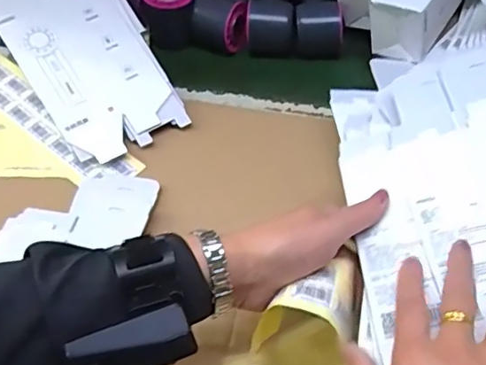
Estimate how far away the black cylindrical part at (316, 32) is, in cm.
65.2
